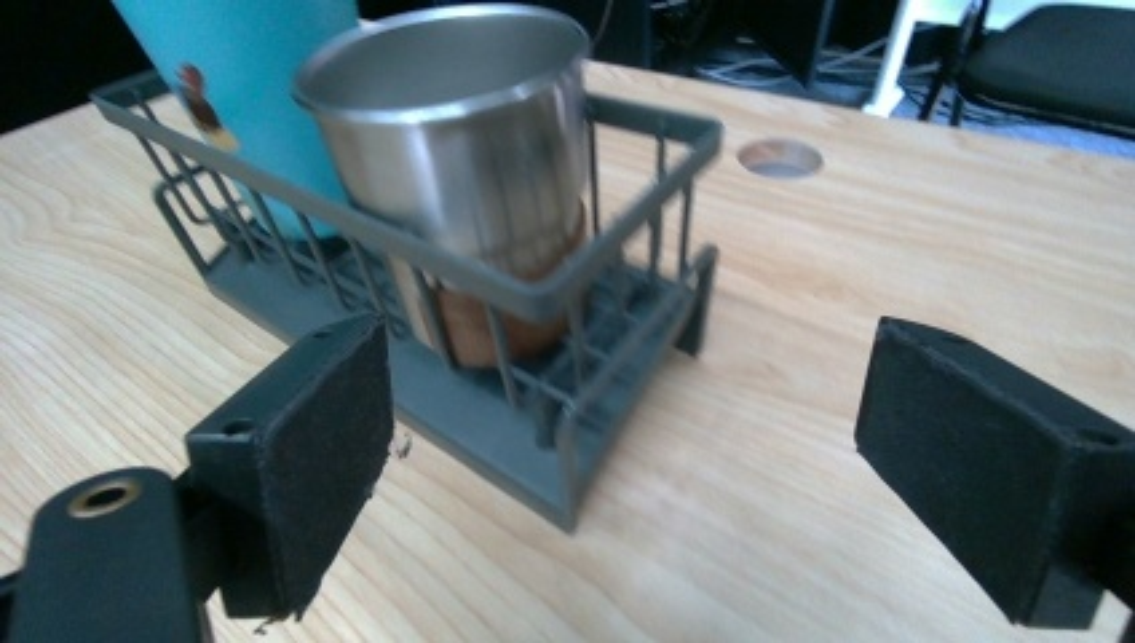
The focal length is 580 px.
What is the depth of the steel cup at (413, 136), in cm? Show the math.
Actual size ≈ 6.4 cm
Edges: (321, 135), (583, 140)
Size in the image = √((583 - 321)² + (140 - 135)²) = 262 px
Distance from the camera = focal length · actual size / size in the image = 580 · 6.4 / 262 = 14.2 cm
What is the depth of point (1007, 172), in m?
0.323
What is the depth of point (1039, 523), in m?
0.062
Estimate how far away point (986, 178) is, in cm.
32.1
